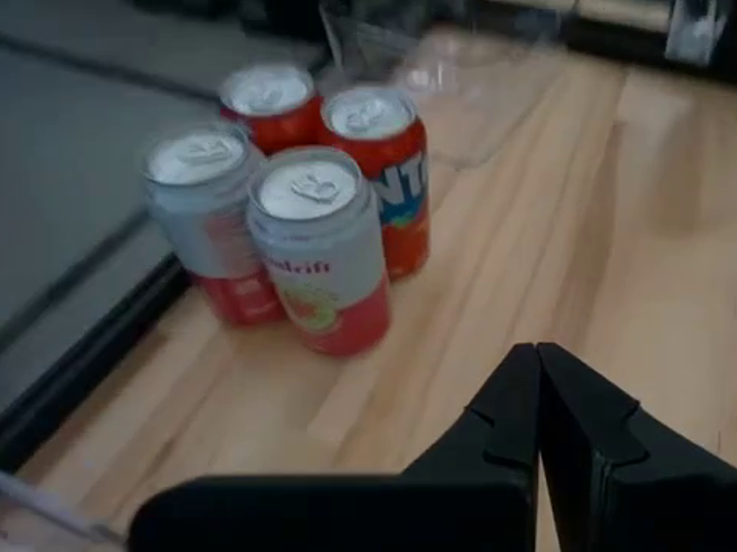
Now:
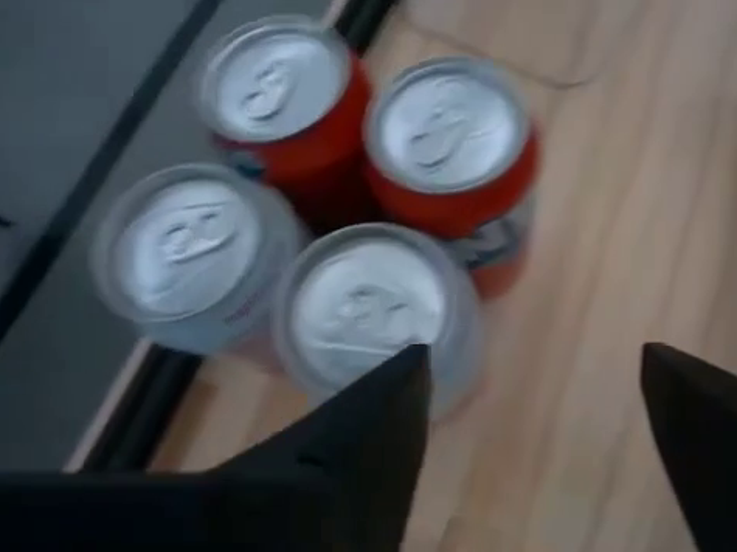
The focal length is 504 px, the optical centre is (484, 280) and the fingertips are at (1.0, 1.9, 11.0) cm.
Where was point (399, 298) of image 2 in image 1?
[331, 183]
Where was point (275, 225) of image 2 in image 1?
[254, 156]
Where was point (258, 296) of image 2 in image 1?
[238, 187]
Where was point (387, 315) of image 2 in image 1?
[323, 189]
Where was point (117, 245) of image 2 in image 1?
[155, 146]
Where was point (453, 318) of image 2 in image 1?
[360, 199]
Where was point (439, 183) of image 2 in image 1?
[362, 138]
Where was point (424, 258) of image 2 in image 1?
[350, 171]
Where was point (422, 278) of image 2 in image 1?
[347, 176]
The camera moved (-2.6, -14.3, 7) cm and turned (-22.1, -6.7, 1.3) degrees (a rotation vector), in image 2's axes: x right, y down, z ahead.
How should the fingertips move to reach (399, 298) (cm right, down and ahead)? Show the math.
Same point in image 1: (331, 183)
Lens distortion: small
Corrected for the turn = (331, 183) rotated by (22.1, 6.7, -1.3) degrees = (370, -37)
Disparity in y = -37 - 298 = -335 px
Pixels from centre = -37 - 280 = -317 px
Depth = (focal length · move down - pixels from centre · move ahead) / disparity = (504 · (-14.3) - (-317) · 7) / (-335) = (-7207.2 - (-2219)) / (-335) = -4988.2 / (-335) = 14.9 cm
Right of the camera = (x - centre x) · depth / focal length = (399 - 484) · 14.9 / 504 = -2.5 cm
Down from the camera = (y - centre y) · depth / focal length = (298 - 280) · 14.9 / 504 = 0.5 cm
Offset = (right, down, depth) - fingertips = (-2.5, 0.5, 14.9) - (1.0, 1.9, 11.0) = (-3.5, -1.4, 3.9) cm
Is that point where the fingertips would close? no
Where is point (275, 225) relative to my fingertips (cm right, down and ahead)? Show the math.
Same point in image 1: (254, 156)
Lens distortion: small
Corrected for the turn = (254, 156) rotated by (22.1, 6.7, -1.3) degrees = (281, -66)
Disparity in y = -66 - 225 = -291 px
Pixels from centre = -66 - 280 = -346 px
Depth = (focal length · move down - pixels from centre · move ahead) / disparity = (504 · (-14.3) - (-346) · 7) / (-291) = (-7207.2 - (-2422)) / (-291) = -4785.2 / (-291) = 16.4 cm
Right of the camera = (x - centre x) · depth / focal length = (275 - 484) · 16.4 / 504 = -6.8 cm
Down from the camera = (y - centre y) · depth / focal length = (225 - 280) · 16.4 / 504 = -1.8 cm
Offset = (right, down, depth) - fingertips = (-6.8, -1.8, 16.4) - (1.0, 1.9, 11.0) = (-7.8, -3.7, 5.4) cm
Is that point where the fingertips would close? no
